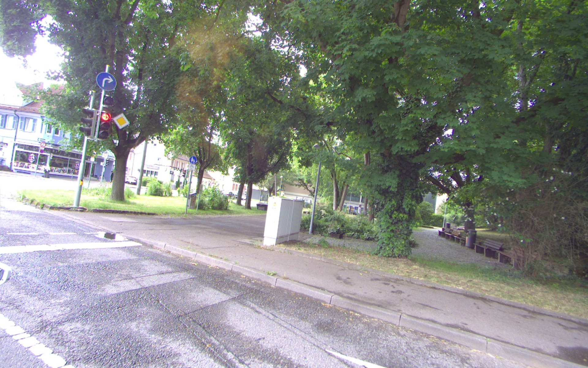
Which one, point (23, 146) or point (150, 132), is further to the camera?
point (23, 146)

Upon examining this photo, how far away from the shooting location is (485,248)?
47.8ft

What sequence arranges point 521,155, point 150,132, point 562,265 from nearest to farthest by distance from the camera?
point 521,155
point 562,265
point 150,132

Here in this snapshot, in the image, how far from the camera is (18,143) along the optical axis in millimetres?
35775

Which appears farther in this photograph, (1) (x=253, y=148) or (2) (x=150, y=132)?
(1) (x=253, y=148)

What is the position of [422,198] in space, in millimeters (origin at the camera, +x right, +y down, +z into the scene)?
(3716, 166, 8826)

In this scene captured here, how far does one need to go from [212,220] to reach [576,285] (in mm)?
13143

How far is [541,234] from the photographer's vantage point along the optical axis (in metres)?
7.19

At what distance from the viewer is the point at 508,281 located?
7.54m

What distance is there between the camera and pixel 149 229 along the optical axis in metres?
8.95

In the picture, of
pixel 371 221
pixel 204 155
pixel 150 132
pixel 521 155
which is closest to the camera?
pixel 521 155

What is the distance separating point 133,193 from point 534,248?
23.7 metres

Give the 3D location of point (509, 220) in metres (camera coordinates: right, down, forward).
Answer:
(5.10, 0.66, 7.21)

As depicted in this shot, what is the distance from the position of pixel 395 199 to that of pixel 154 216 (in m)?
10.2

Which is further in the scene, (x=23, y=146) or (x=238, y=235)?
(x=23, y=146)

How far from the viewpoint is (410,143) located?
6315 mm

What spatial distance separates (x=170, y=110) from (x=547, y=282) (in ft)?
49.8

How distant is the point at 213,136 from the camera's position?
32264 mm

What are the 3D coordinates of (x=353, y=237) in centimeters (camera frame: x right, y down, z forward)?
(290, 214, 1500)

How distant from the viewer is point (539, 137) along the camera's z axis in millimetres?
6515

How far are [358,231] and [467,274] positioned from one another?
7615mm

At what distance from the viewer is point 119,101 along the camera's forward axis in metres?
14.4

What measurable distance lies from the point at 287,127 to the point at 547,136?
677cm
